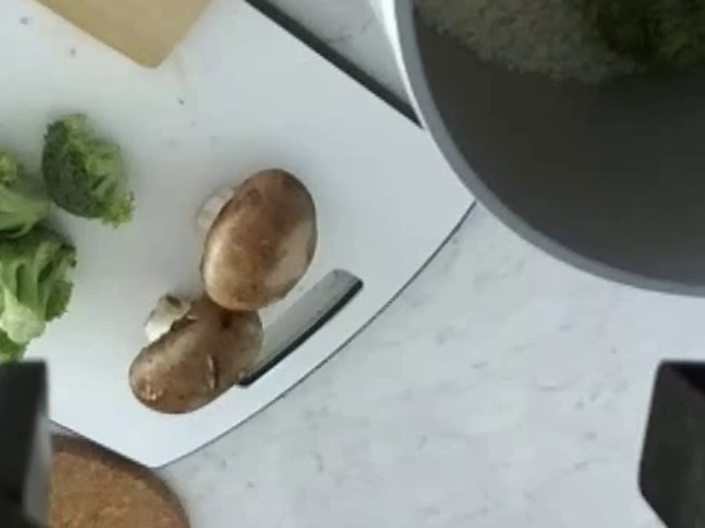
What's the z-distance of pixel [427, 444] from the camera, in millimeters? around 563 mm
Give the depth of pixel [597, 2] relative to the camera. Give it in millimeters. around 331 mm
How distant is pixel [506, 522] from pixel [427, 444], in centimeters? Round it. around 9 cm
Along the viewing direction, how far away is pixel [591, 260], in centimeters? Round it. around 27 cm
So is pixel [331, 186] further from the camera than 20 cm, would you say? yes
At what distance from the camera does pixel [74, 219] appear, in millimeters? around 418 mm
